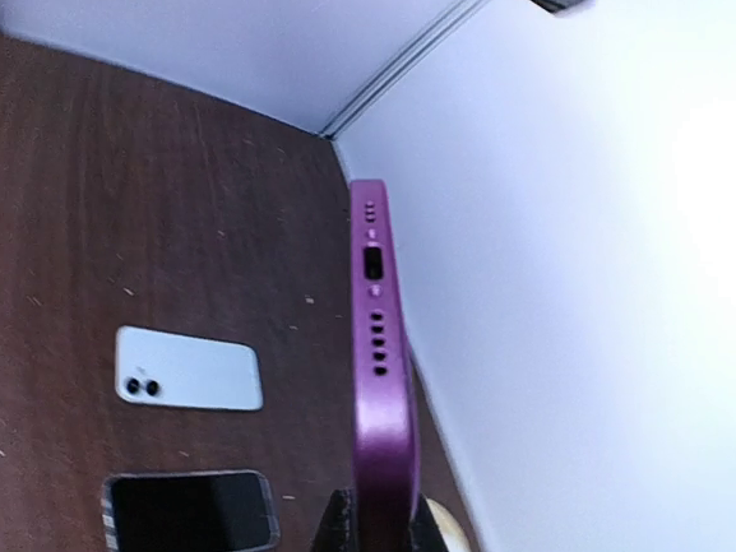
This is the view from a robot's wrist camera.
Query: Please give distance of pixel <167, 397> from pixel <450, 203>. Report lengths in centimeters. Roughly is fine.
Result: 50 centimeters
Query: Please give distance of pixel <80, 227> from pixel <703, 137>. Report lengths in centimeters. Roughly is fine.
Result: 74 centimeters
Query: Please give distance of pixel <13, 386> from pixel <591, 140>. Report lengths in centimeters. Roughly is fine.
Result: 71 centimeters
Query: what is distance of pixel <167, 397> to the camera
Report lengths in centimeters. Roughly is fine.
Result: 34 centimeters
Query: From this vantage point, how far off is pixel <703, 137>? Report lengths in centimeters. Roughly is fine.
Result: 43 centimeters
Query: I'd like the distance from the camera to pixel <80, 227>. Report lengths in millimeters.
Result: 363 millimeters
